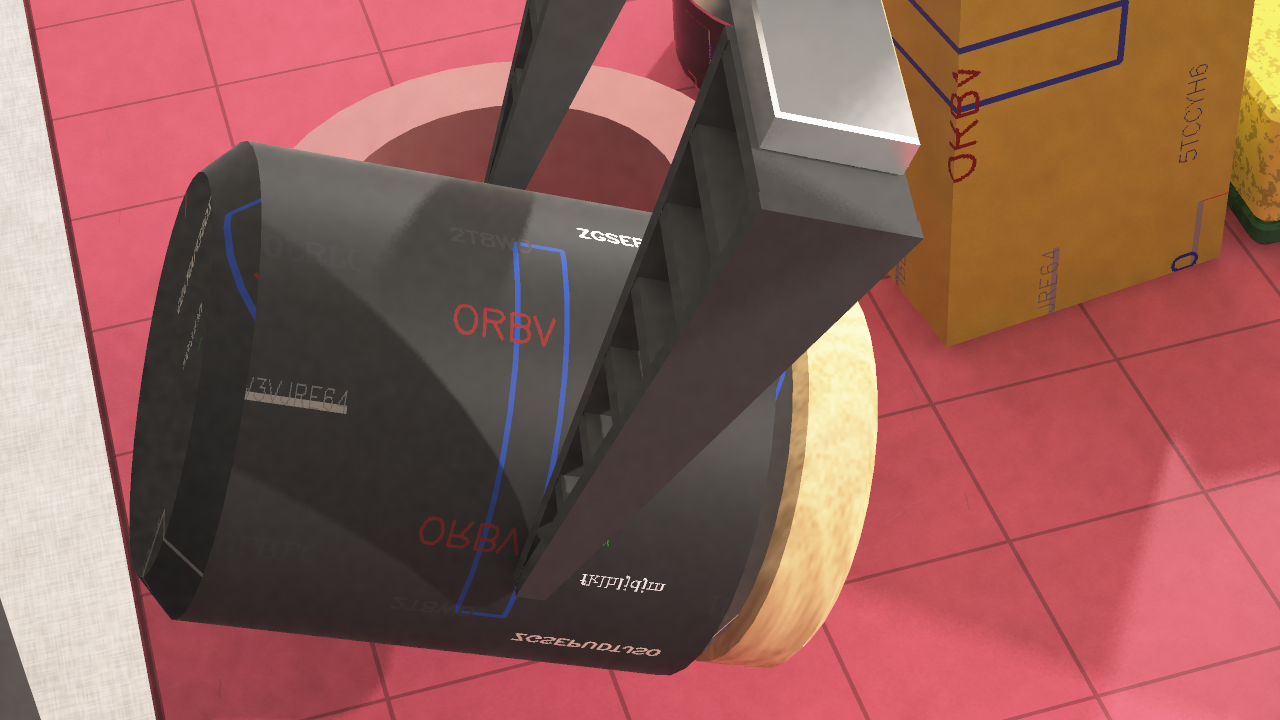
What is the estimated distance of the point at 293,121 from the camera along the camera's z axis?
63.8cm

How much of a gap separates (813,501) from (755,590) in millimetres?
18

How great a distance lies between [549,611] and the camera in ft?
1.26

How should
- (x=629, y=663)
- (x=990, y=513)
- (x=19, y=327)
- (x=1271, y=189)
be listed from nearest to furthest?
(x=629, y=663)
(x=990, y=513)
(x=1271, y=189)
(x=19, y=327)

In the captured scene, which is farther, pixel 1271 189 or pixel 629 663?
pixel 1271 189

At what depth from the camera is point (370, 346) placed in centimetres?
36.4

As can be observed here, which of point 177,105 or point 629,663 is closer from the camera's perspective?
point 629,663

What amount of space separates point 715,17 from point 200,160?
0.14 metres

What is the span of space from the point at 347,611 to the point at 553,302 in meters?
0.06

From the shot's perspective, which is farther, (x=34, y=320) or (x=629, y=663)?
(x=34, y=320)

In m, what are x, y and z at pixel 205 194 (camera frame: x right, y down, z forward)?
(-0.068, -0.026, 0.384)

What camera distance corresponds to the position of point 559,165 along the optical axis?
22.31 inches

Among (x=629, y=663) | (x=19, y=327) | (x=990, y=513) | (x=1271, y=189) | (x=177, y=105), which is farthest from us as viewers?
(x=19, y=327)

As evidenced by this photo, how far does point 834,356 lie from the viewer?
15.58 inches

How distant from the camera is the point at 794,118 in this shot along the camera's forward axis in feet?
0.93

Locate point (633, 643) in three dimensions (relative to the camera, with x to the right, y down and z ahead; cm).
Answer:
(-0.1, 4.6, 39.5)

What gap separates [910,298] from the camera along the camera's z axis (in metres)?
0.57

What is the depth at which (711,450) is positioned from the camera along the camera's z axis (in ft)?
1.25

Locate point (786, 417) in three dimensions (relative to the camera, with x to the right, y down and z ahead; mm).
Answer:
(23, 9, 389)

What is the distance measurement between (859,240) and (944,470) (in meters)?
0.25

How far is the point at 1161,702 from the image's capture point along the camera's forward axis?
480 millimetres

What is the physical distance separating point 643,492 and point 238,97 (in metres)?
0.33

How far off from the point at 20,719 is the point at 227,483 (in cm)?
53.7
